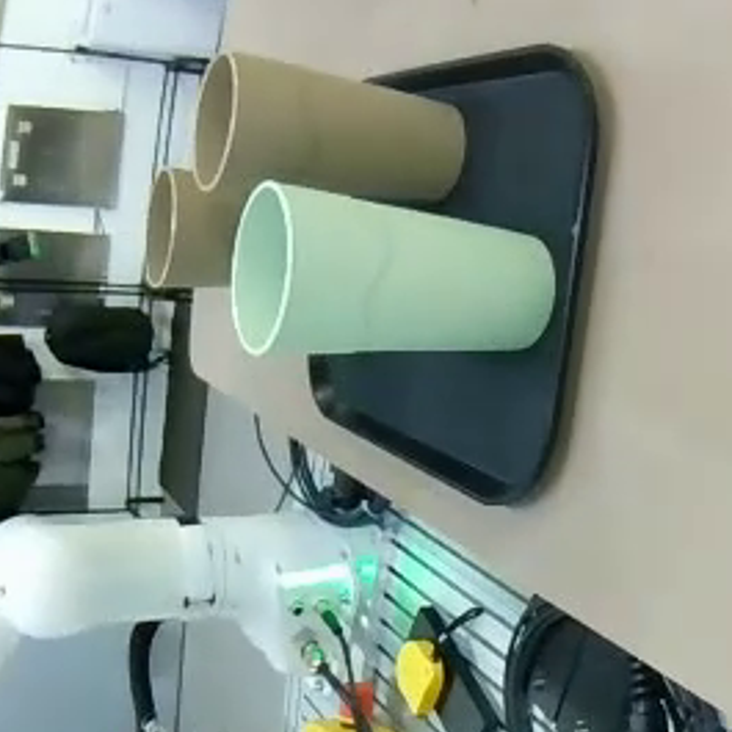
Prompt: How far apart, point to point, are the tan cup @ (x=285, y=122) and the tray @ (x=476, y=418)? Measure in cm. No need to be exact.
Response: 21 cm.

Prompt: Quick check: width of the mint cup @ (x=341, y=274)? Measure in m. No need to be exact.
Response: 0.07 m.

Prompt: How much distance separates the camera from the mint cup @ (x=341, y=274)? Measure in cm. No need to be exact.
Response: 46 cm.

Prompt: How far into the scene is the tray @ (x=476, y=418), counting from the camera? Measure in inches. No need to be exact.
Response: 24 in.

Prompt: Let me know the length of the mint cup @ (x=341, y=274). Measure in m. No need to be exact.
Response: 0.17 m.

